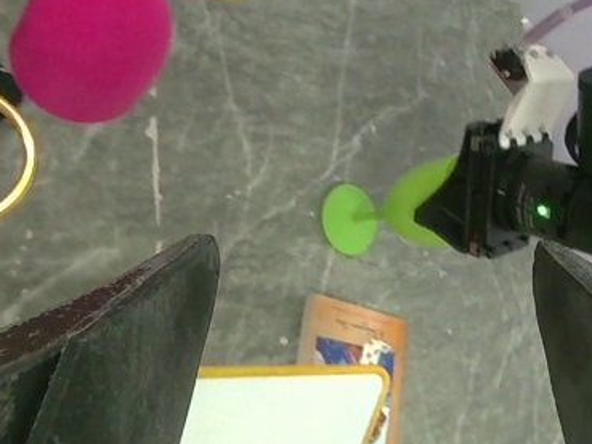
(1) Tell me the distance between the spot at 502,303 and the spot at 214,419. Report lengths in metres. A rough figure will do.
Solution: 0.47 m
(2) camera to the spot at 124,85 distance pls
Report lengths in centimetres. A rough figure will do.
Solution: 37 cm
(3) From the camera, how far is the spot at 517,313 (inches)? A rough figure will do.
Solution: 31 in
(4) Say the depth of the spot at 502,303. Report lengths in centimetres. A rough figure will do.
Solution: 78 cm
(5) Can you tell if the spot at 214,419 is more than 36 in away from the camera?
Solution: no
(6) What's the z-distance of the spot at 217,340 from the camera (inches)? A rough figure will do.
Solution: 23 in
